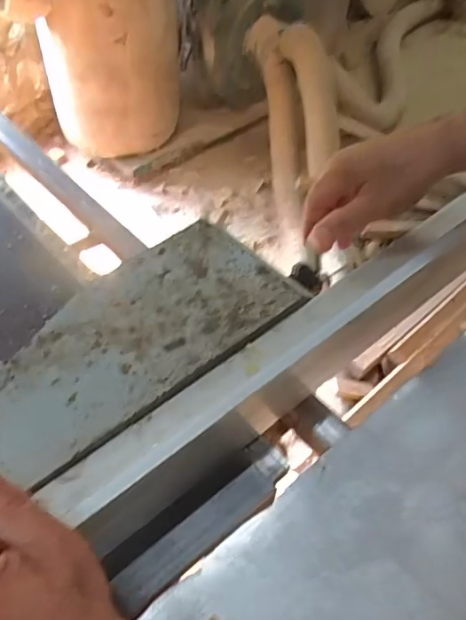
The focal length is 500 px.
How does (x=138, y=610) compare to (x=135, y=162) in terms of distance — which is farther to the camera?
(x=135, y=162)

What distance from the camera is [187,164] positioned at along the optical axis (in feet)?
6.266

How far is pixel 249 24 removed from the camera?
1.921m

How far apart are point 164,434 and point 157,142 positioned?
5.316 ft

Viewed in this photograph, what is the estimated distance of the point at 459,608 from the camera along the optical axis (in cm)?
32.0

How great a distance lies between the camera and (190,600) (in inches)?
12.33

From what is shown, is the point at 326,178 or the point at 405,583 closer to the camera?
the point at 405,583

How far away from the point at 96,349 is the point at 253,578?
0.654 ft

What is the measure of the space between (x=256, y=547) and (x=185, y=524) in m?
0.053

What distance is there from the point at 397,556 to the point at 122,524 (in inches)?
7.66

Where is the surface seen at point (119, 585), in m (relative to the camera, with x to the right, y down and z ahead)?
(-0.077, 0.186, 0.314)

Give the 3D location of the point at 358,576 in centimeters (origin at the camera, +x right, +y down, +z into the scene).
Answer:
(8.4, 18.4, 32.9)

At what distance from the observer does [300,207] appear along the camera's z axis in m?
1.779

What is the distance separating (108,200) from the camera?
5.647 ft

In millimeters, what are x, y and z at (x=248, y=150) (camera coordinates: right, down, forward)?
(45, -553, 1900)

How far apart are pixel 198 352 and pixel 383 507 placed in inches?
7.04

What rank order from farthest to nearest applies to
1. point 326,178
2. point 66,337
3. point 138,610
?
1. point 326,178
2. point 66,337
3. point 138,610

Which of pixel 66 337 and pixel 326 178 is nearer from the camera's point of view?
pixel 66 337

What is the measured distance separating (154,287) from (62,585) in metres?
0.241

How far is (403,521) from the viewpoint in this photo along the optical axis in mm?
358

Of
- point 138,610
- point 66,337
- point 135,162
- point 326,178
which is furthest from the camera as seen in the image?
point 135,162

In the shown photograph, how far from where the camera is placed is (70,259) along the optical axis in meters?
0.524

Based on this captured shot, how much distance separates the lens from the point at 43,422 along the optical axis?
33.5 centimetres
